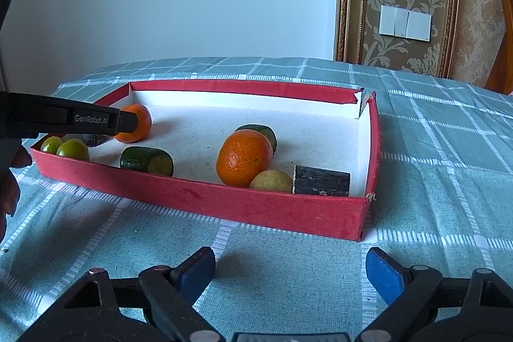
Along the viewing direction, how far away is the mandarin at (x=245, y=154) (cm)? 19.4
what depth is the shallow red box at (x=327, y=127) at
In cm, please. 30.1
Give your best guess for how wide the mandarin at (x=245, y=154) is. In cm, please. 4.3
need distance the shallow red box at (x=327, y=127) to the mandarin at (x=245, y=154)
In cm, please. 13.3
